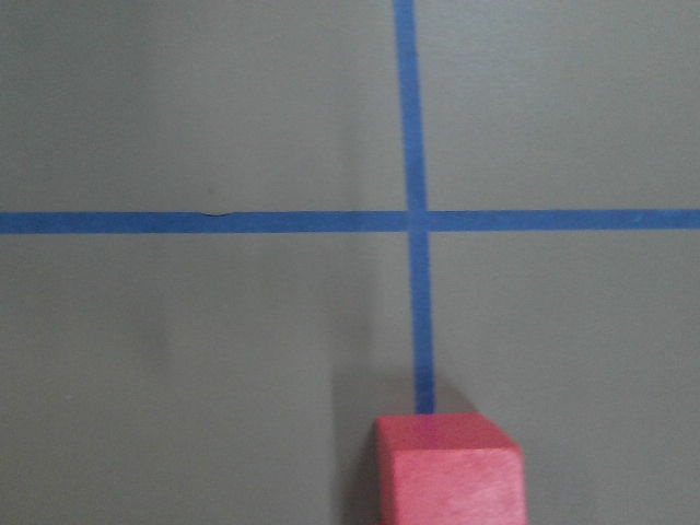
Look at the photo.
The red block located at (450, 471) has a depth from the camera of 20 centimeters.
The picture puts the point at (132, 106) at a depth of 25 centimeters.
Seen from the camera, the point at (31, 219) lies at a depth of 24 centimeters.
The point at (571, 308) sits 26 centimeters from the camera.
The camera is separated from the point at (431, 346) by 25 centimeters.
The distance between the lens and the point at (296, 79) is 26 centimeters.
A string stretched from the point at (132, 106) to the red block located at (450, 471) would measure 22 centimeters.
